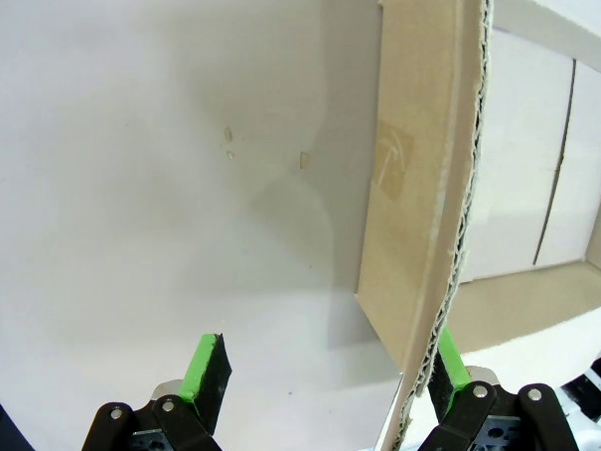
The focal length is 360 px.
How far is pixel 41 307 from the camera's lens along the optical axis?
0.256 meters

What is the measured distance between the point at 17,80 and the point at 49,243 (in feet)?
0.426

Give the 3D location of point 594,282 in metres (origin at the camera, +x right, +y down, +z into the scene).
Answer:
(0.359, 0.065, 0.331)

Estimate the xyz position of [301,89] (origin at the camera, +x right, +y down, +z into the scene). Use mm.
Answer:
(1, -95, 239)

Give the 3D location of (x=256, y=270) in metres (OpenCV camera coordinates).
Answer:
(-0.036, 0.036, 0.288)

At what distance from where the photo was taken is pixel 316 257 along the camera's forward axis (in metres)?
0.295

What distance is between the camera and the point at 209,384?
0.113 metres

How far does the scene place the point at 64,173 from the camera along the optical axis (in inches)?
8.74

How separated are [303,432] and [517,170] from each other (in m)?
0.384

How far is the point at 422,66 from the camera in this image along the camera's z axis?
17.1cm

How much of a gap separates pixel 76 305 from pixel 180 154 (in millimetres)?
162

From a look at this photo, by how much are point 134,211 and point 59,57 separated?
0.128 metres

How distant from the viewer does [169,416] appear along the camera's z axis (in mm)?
85

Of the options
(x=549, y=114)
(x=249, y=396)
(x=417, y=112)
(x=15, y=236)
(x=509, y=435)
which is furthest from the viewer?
(x=249, y=396)

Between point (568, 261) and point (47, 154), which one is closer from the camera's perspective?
point (47, 154)

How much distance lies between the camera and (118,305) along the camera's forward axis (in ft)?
0.895

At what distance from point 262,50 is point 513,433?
0.245 meters

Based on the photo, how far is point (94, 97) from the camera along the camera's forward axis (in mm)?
208

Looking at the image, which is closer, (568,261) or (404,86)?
(404,86)

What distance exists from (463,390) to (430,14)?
170mm

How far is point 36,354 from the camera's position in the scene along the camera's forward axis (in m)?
0.272

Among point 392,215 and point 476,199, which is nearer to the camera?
point 392,215

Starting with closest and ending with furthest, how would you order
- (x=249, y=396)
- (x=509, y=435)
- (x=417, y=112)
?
(x=509, y=435)
(x=417, y=112)
(x=249, y=396)
